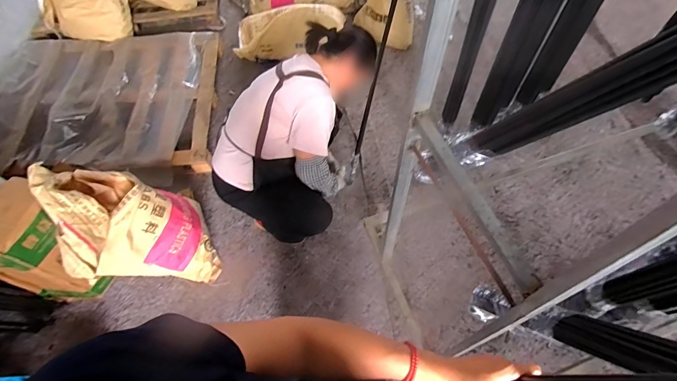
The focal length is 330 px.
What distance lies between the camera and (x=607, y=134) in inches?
67.77

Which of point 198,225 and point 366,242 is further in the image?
point 366,242

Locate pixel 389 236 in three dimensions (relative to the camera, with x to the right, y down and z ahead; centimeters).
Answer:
(17.3, 15.5, 112.3)

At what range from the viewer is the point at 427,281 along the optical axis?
144.6 centimetres

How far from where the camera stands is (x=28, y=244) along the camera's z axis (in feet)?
3.385

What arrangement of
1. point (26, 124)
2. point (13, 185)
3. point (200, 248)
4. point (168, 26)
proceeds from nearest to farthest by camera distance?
point (13, 185) → point (200, 248) → point (26, 124) → point (168, 26)

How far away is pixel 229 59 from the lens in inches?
80.96

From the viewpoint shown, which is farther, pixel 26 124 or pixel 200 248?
pixel 26 124

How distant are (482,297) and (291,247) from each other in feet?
2.762

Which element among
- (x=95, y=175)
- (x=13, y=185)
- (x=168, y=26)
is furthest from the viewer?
(x=168, y=26)

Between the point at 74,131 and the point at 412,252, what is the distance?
1747mm

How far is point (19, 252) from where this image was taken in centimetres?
101.8

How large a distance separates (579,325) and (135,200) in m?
1.269

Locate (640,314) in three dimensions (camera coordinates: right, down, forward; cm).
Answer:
(92.7, 38.1, 101.7)

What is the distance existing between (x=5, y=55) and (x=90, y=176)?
125.4 cm

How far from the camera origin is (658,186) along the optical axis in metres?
1.643

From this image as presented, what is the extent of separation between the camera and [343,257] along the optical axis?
1490mm

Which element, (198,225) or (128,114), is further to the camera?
(128,114)

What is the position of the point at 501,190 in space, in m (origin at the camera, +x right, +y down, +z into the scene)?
(0.809, -0.001, 1.642)

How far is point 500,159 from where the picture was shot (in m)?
1.717

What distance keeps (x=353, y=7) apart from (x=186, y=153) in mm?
1459

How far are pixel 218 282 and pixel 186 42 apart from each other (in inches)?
55.10

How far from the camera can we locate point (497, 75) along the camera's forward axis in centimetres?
111.1
